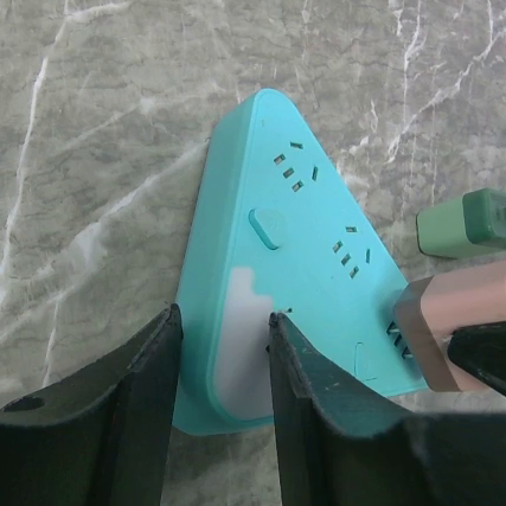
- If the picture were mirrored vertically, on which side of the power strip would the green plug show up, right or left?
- right
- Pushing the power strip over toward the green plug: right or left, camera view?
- right
